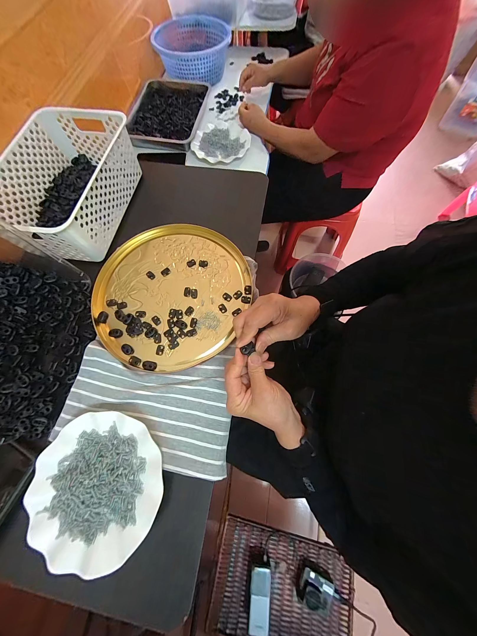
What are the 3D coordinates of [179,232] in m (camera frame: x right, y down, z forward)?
(-0.126, -0.183, 0.461)

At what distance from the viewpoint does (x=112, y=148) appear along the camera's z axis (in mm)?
424

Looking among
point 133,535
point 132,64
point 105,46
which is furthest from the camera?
point 132,64

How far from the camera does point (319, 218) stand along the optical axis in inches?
34.47

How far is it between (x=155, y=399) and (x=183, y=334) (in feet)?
0.38

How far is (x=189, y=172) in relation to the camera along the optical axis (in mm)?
554

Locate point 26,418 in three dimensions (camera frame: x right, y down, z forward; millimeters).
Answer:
(-330, 156, 335)

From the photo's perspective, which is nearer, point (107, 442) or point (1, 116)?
point (107, 442)

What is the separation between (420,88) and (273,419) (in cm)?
81.1

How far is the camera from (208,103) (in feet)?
2.58

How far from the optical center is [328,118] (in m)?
0.55

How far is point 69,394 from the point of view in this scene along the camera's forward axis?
0.36 meters

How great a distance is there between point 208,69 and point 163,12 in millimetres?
367

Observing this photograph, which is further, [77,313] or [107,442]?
[77,313]

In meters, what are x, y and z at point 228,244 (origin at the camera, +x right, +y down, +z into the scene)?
(-0.021, -0.151, 0.441)

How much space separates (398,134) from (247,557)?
1250 mm

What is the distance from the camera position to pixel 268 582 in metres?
0.57

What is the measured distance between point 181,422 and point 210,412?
49mm

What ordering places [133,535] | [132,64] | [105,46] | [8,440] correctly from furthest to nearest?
[132,64] → [105,46] → [8,440] → [133,535]

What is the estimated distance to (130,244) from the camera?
0.45 meters

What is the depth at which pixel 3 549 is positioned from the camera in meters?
0.31

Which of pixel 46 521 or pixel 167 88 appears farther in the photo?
pixel 167 88

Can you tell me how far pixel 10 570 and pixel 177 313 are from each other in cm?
42.1
